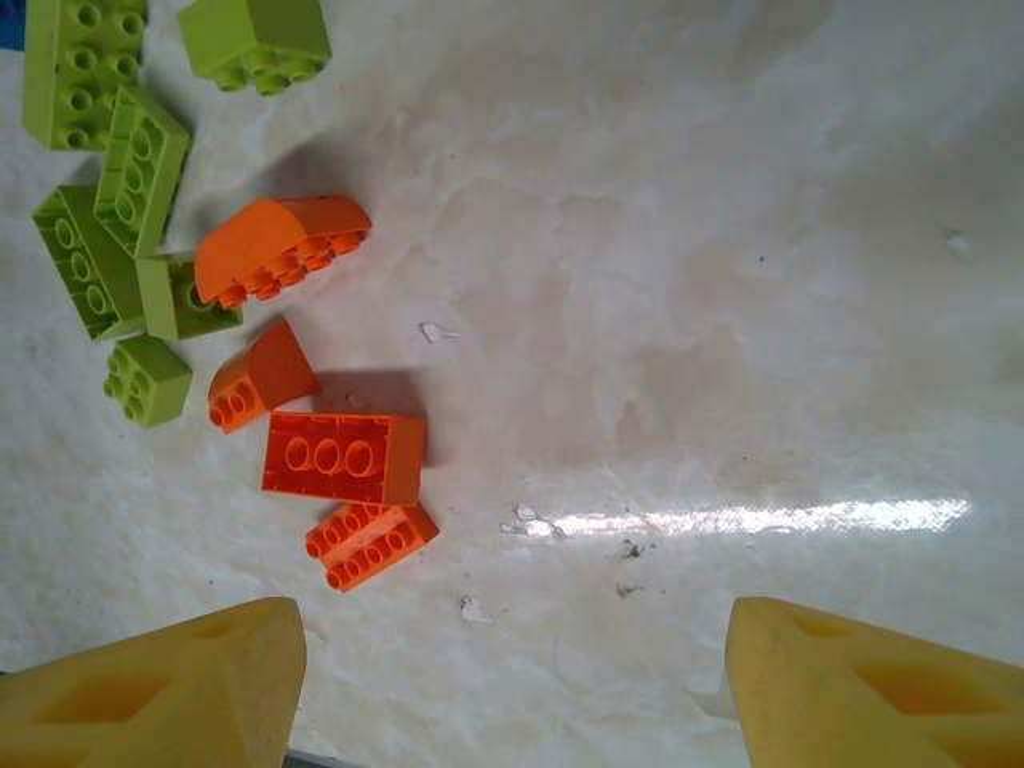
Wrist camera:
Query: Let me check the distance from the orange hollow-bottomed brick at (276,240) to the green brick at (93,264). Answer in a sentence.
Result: They're about 0.138 meters apart.
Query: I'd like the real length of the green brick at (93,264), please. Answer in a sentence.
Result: It's about 0.067 meters long.
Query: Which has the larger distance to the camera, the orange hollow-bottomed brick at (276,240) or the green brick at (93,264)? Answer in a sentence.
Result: That would be the green brick.
